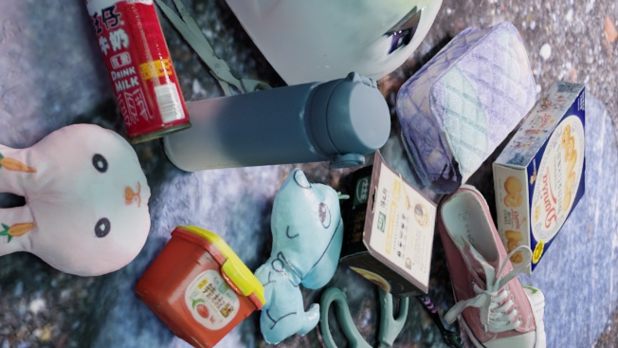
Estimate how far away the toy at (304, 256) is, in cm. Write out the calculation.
Opposite edges: (319, 183), (275, 345)
Real span across the view ≈ 16.6 cm
Span in pixels = √((319 − 275)² + (345 − 183)²) = 168 px
Focal length ≈ 870 px
Distance from the camera = focal length × real span ÷ span in pixels = 870 × 16.6 ÷ 168 = 86.0 cm
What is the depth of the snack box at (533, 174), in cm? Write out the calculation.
Opposite edges: (586, 94), (498, 229)
Real span across the view ≈ 20.7 cm
Span in pixels = √((586 − 498)² + (229 − 94)²) = 161 px
Distance from the camera = focal length × real span ÷ span in pixels = 870 × 20.7 ÷ 161 = 111.9 cm
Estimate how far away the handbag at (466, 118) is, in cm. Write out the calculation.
Opposite edges: (409, 157), (526, 49)
Real span across the view ≈ 18.6 cm
Span in pixels = √((526 − 409)² + (157 − 49)²) = 159 px
Distance from the camera = focal length × real span ÷ span in pixels = 870 × 18.6 ÷ 159 = 101.8 cm
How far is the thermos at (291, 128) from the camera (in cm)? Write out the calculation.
Opposite edges: (165, 153), (389, 112)
Real span across the view ≈ 18.7 cm
Span in pixels = √((389 − 165)² + (153 − 112)²) = 228 px
Distance from the camera = focal length × real span ÷ span in pixels = 870 × 18.7 ÷ 228 = 71.4 cm
